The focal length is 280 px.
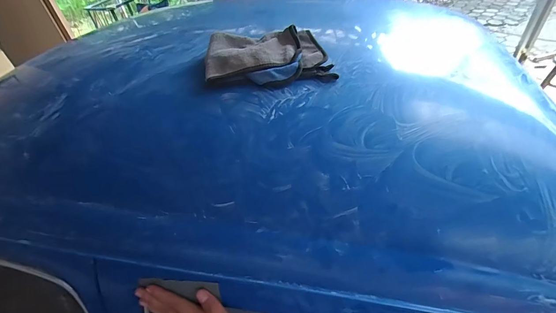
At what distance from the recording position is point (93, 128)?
17.47 inches

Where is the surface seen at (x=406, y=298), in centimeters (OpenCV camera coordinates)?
(14.4, 16.0, 31.8)

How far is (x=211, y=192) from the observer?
37.7 cm

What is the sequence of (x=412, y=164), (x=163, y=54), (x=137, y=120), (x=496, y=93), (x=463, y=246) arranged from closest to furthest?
(x=463, y=246)
(x=412, y=164)
(x=137, y=120)
(x=163, y=54)
(x=496, y=93)

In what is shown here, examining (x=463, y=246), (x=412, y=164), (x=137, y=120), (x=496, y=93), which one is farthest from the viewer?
(x=496, y=93)

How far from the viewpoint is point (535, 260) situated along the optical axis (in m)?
0.323

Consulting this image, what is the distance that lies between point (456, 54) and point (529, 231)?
552 millimetres

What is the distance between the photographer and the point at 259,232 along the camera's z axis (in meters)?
0.354

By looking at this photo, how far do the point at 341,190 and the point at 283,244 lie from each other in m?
0.098

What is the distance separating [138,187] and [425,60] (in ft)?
2.576

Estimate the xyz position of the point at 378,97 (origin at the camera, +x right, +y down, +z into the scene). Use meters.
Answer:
(0.155, -0.091, 0.435)

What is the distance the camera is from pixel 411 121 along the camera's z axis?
0.404 meters

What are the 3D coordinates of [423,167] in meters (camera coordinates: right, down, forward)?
(0.189, 0.015, 0.366)

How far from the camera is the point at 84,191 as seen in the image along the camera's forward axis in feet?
1.343

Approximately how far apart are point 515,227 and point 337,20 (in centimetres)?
65.3

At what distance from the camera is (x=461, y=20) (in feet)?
2.393

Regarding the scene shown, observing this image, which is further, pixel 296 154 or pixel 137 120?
pixel 137 120

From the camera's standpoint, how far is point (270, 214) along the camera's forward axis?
14.08 inches

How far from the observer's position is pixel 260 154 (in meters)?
0.389

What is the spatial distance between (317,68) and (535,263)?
1.259ft

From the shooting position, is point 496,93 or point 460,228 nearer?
point 460,228

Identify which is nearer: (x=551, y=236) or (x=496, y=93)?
(x=551, y=236)

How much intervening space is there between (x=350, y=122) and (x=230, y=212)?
0.685 ft
